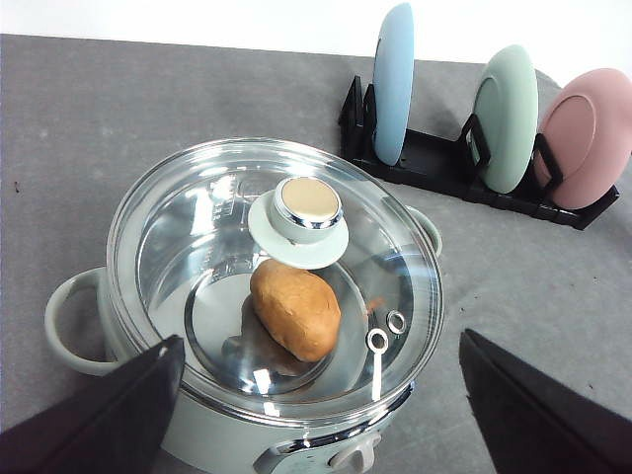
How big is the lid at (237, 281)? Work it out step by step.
Physical size ~ 23.6 cm
Endpoints: (110, 281), (439, 281)
Size in the image = 439 - 110 = 329 px
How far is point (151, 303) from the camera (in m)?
0.342
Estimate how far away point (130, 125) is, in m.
0.567
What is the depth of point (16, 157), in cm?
48.5
